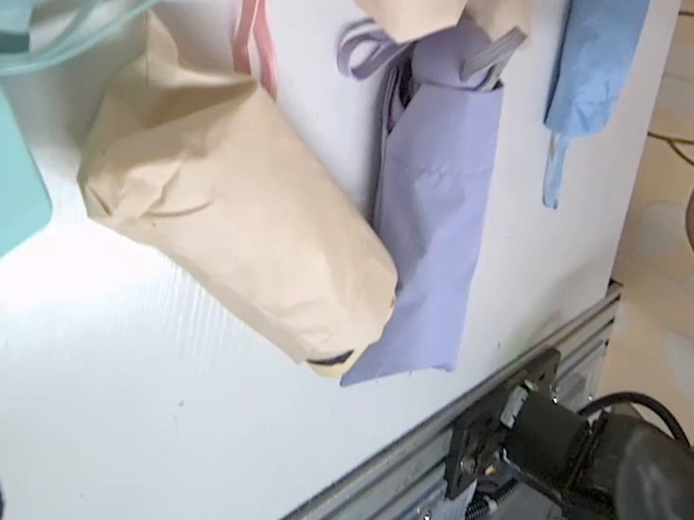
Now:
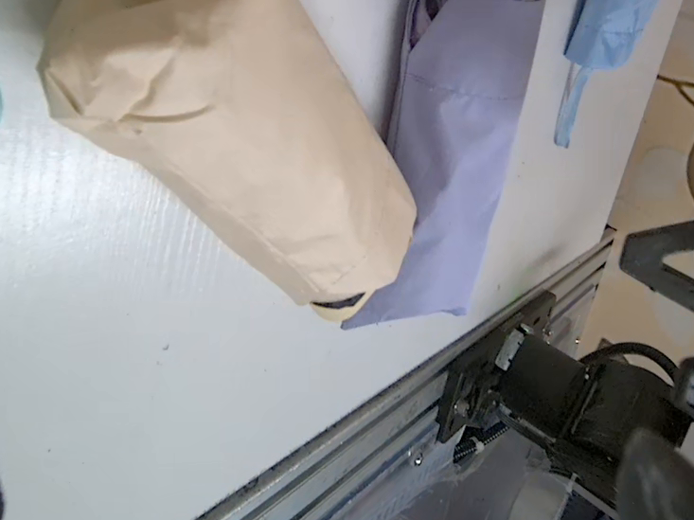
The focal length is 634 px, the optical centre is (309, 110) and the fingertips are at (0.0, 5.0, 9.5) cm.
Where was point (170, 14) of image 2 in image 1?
[177, 134]
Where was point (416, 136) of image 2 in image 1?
[396, 209]
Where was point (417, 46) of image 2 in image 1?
[393, 132]
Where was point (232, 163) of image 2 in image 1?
[228, 245]
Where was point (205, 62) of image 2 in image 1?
[205, 169]
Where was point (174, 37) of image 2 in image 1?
[180, 152]
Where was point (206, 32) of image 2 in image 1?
[205, 146]
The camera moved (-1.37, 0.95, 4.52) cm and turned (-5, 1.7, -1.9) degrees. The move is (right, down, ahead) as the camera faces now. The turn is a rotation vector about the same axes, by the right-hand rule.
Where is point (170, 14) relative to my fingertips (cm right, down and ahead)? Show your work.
Same point in image 1: (177, 134)
Lens distortion: small, but non-square pixels can throw off triangulation
Estimated depth ≈ 14.7 cm
Right of the camera = (x - centre x) · depth / focal length = (170 - 309) · 14.7 / 634 = -3.2 cm
Down from the camera = (y - centre y) · depth / focal length = (14 - 110) · 14.7 / 634 = -2.2 cm
From the fingertips = (right, down, depth) - fingertips = (-3.2, -2.2, 14.7) - (0.0, 5.0, 9.5) = (-3.2, -7.2, 5.2) cm
Between the fingers? no
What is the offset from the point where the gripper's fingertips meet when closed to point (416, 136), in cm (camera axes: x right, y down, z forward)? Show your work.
Same point in image 1: (396, 209)
Lens distortion: small
Without the rotation = (396, 209) rotated by (5, -1.7, 1.9) degrees = (374, 155)
Parallax in x = 374 - 416 = -42 px
Pixels from centre = 374 - 309 = 65 px
Depth = (focal length · move right - pixels from centre · move ahead) / parallax = (634 · (-1.37) - 65 · 4.52) / (-42) = (-868.58 - 293.8) / (-42) = -1162.38 / (-42) = 27.7 cm
Right of the camera = (x - centre x) · depth / focal length = (416 - 309) · 27.7 / 634 = 4.7 cm
Down from the camera = (y - centre y) · depth / focal length = (136 - 110) · 27.7 / 634 = 1.1 cm
From the fingertips = (right, down, depth) - fingertips = (4.7, 1.1, 27.7) - (0.0, 5.0, 9.5) = (4.7, -3.9, 18.2) cm
Between the fingers? no
